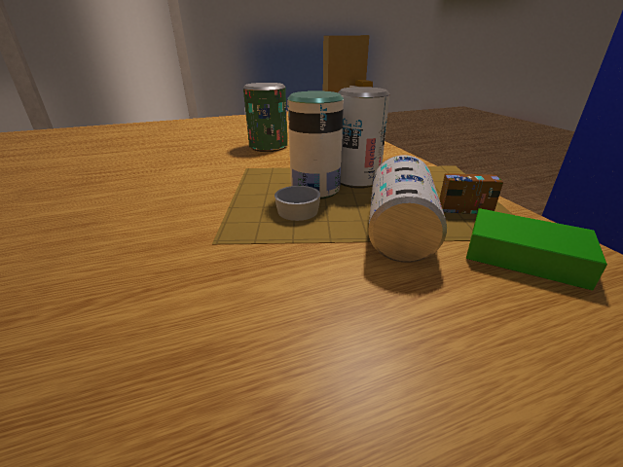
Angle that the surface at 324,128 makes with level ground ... 90 degrees
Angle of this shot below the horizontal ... 31 degrees
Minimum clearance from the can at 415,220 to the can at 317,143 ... 2.0 inches
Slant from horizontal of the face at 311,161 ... 90 degrees
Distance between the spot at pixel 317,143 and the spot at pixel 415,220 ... 6.4 inches
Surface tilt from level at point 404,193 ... 10 degrees
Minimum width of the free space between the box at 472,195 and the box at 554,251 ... 1.6 inches
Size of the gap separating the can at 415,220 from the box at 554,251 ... 1.0 inches
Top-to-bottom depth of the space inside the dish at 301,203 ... 0.8 inches
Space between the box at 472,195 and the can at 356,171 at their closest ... 3.5 inches
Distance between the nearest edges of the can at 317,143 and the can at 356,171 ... 0.2 inches
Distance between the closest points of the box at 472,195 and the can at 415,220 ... 0.7 inches
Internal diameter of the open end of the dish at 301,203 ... 1.9 inches
